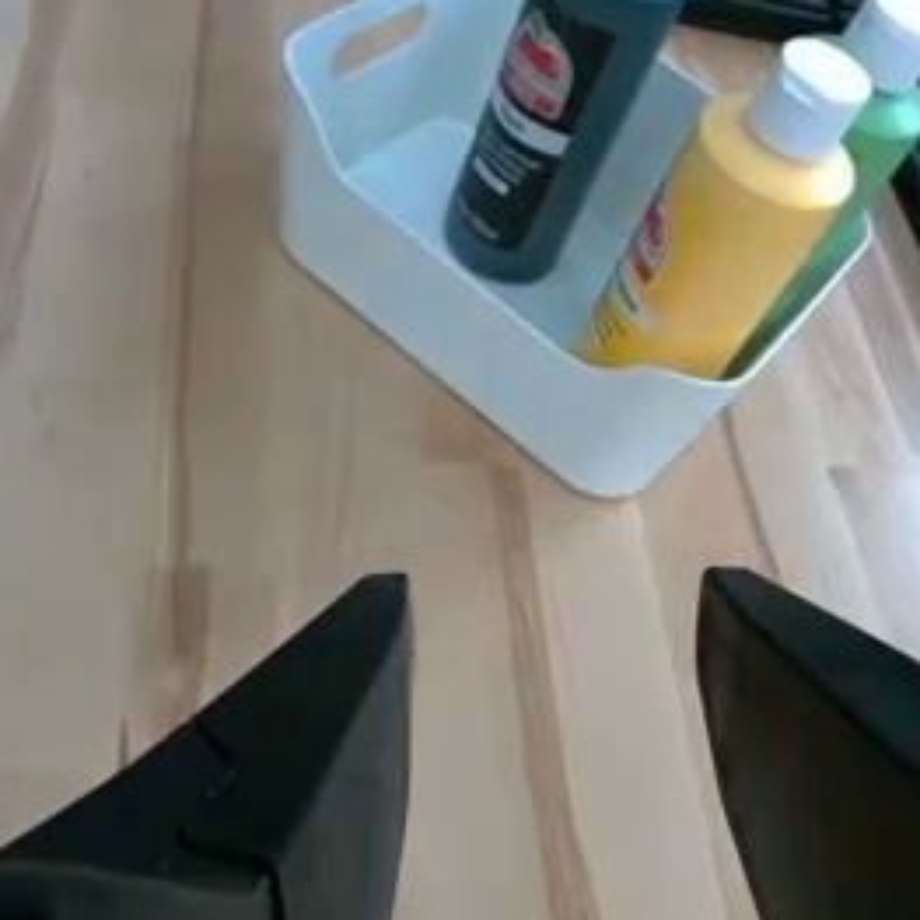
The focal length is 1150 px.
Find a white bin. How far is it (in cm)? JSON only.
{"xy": [603, 425], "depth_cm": 38.1}
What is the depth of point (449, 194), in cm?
48.0
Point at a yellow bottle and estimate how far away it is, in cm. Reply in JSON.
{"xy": [750, 197], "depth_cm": 30.8}
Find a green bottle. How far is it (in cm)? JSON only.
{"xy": [900, 29], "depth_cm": 34.2}
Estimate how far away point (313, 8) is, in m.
0.536
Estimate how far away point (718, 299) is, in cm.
33.3
